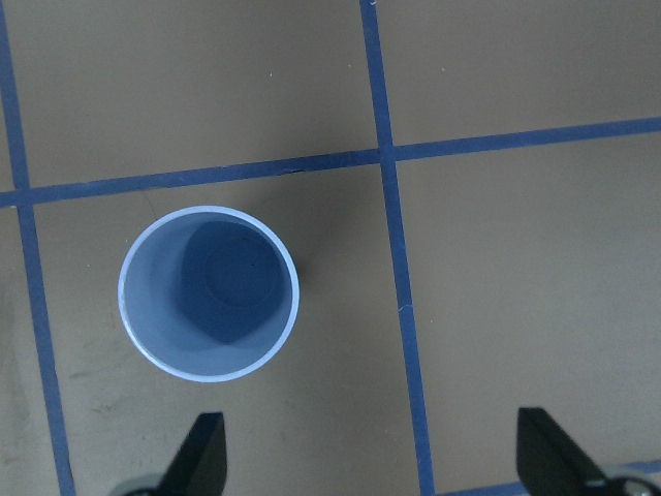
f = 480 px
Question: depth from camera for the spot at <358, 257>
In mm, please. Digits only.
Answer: 317

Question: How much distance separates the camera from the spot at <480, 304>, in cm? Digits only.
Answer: 32.3

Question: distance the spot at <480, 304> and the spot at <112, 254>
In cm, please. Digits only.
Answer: 24.6

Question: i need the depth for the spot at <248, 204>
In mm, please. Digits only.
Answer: 312

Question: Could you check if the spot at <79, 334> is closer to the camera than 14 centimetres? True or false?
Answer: False

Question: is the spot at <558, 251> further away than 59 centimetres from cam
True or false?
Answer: False

